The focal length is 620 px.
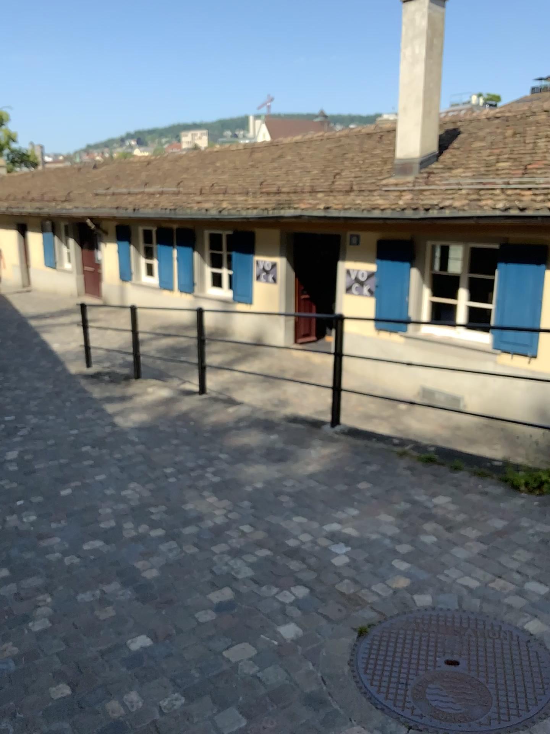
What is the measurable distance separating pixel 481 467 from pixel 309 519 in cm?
134

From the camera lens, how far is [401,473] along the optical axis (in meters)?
4.23

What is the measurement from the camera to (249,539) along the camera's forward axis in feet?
11.0

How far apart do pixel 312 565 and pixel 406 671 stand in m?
0.88

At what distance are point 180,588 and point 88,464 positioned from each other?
83.7 inches

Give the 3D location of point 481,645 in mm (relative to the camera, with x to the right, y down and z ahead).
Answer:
(774, 1057, 2338)

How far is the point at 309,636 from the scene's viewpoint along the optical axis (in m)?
2.46

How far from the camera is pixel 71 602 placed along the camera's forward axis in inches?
111

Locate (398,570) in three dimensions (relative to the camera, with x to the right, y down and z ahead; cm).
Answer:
(58, 97, 293)

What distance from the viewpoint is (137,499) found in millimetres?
4020

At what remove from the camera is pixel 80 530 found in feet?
11.7

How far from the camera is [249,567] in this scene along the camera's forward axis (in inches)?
120

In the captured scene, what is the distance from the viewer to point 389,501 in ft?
12.3

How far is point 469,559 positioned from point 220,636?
128cm

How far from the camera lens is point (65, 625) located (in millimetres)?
2645

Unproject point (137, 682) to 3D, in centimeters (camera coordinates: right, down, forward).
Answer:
(-50, 115, 225)
